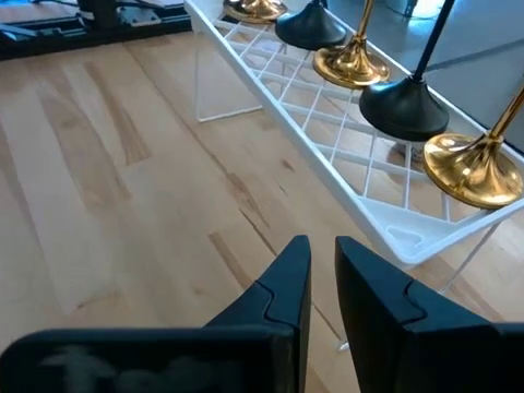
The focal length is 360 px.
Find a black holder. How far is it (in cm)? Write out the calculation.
Position in the image: (308, 28)
Edges: (285, 42), (333, 19)
Span in the image = √((333 - 285)² + (42 - 19)²) = 53 px
Real span ≈ 5.0 cm
Distance = focal length × real span / span in the image = 360 × 5.0 / 53 = 34.0 cm
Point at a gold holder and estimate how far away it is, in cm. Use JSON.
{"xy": [469, 169], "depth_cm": 21.6}
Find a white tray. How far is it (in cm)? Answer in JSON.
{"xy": [409, 234], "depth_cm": 19.5}
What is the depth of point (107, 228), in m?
0.34
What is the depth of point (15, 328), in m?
0.27
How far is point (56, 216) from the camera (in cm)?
33.9
